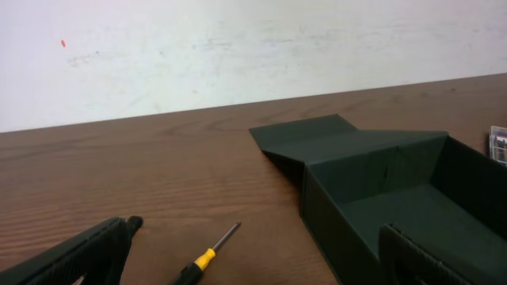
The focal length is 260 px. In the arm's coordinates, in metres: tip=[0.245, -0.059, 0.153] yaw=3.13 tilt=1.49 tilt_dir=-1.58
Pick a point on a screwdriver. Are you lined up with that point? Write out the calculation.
Screwdriver: pixel (204, 260)
Spot straight below the gripper: below the image
Offset right in the image: about -0.057 m
Offset up in the image: about 0.099 m
Image right, in the arm's axes = (cos(yaw), sin(yaw)) = (cos(3.13), sin(3.13)) = (-1.000, 0.012)
Image up, in the arm's axes = (-sin(yaw), cos(yaw)) = (-0.012, -1.000)
Move = offset right * image right + offset up * image up = -0.057 * (-1.000, 0.012) + 0.099 * (-0.012, -1.000) = (0.056, -0.100) m
Target = tip + move = (0.245, -0.059) + (0.056, -0.100) = (0.301, -0.159) m
Distance to move = sqrt(0.056^2 + (-0.100)^2) = 0.115 m
Lined up (within 0.02 m)? 0.115 >= 0.02, so no
